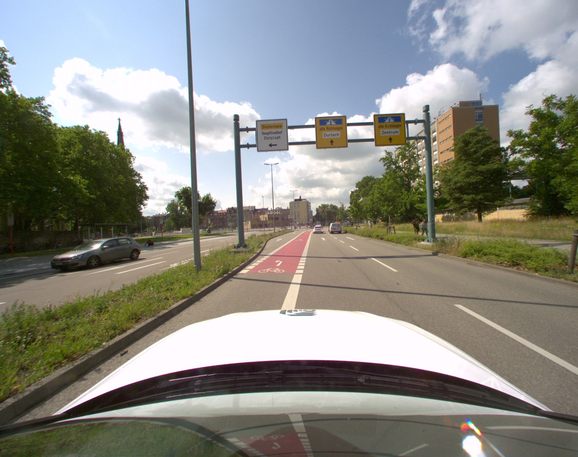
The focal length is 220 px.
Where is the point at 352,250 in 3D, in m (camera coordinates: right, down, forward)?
(3.70, 1.27, 12.84)

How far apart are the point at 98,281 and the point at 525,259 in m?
13.4

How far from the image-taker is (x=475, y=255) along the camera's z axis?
7997 millimetres

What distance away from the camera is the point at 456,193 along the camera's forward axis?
24.2 metres

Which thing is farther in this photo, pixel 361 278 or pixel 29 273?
pixel 29 273

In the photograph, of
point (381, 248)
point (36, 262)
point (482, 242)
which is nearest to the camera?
point (482, 242)

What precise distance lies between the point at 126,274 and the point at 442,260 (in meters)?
12.1

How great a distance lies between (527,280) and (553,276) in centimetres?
55

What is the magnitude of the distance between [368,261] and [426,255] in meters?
3.03

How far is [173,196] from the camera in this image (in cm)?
4846

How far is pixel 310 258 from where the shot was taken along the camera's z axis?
10.2 m

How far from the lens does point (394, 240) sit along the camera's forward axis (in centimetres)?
1560

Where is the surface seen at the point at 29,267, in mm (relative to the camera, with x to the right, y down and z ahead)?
(-15814, 2326, 14013)

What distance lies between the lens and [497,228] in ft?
53.8

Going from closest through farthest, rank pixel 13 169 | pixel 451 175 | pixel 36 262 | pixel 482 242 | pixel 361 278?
pixel 361 278 < pixel 482 242 < pixel 36 262 < pixel 13 169 < pixel 451 175

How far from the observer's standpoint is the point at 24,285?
809cm

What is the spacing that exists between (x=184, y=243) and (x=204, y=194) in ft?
81.3

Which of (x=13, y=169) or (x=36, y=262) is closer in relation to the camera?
(x=36, y=262)

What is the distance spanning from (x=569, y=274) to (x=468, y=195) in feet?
73.1

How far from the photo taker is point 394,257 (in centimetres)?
964

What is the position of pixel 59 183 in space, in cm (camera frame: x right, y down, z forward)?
(-2108, -410, 2089)

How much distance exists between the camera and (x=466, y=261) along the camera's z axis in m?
8.03
